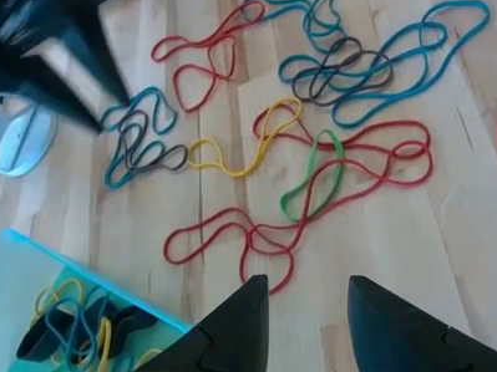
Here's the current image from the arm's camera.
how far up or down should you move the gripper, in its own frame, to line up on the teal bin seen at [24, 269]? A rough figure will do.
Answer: The up/down move of the end effector in its own frame that lines it up with the teal bin seen at [24, 269] is 11 centimetres down.
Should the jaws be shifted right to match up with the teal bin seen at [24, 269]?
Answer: No
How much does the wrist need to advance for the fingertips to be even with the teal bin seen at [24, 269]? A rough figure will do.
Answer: The forward distance from the fingertips along the tool axis to the teal bin seen at [24, 269] is 24 centimetres.
